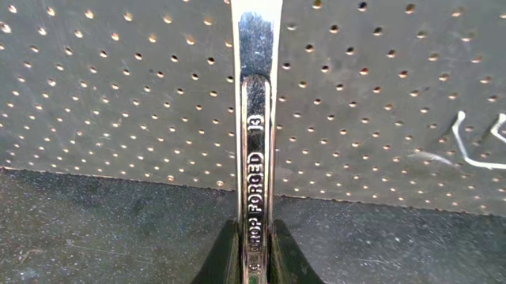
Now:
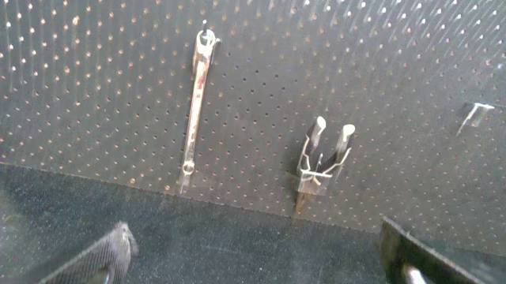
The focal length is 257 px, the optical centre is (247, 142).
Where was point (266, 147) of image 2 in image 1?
[382, 115]
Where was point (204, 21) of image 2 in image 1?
out of view
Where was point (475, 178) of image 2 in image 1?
out of view
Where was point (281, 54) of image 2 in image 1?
out of view
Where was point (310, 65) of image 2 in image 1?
out of view
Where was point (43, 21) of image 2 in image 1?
out of view
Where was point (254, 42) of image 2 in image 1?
out of view
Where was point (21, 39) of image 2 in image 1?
out of view
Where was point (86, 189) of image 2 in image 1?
[117, 192]
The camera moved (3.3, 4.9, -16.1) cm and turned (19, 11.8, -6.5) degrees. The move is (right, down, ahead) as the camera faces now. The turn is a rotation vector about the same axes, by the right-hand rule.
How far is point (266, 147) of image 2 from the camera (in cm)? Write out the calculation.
Match in image 1: (382, 115)
Lens distortion: small
Without the rotation = (382, 115) rotated by (-19, -11.8, 6.5) degrees = (320, 212)
Disparity in y = 212 − 147 = 65 px
Pixels from centre = 212 − 142 = 70 px
Depth = (focal length × move down − pixels from centre × move ahead) ÷ disparity = (257 × 4.9 − 70 × (-16.1)) ÷ 65 = (1259.3 − (-1127)) ÷ 65 = 2386.3 ÷ 65 = 36.7 cm
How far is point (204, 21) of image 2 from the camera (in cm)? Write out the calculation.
Match in image 1: out of view, so can't triangulate
Depth ≈ 30.8 cm
